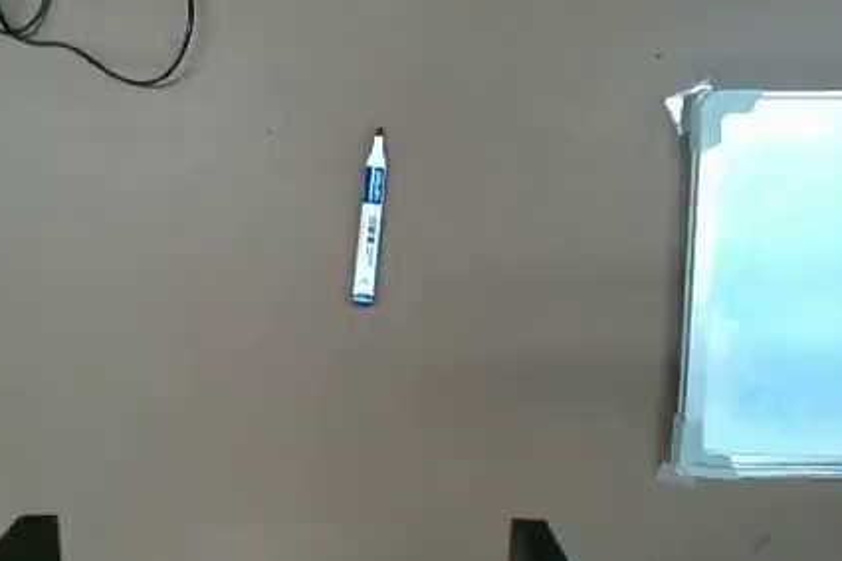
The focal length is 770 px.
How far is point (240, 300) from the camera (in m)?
0.610
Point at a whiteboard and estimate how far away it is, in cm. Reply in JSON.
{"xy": [835, 278], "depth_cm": 57.7}
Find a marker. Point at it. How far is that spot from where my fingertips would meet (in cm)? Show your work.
Where the fingertips would meet: pixel (289, 530), depth ≈ 15.6 cm
Marker: pixel (367, 221), depth ≈ 58.9 cm
Forward = object depth − fingertip depth = 58.9 − 15.6 = 43.3 cm
Right of the fingertips ≈ 3.7 cm
Down from the fingertips ≈ -9.6 cm
Straight-line distance = √(forward² + right² + down²) = √(43.3² + 3.7² + (-9.6)²) = 44.5 cm
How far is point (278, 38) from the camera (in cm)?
58.7
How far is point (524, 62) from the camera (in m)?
0.579
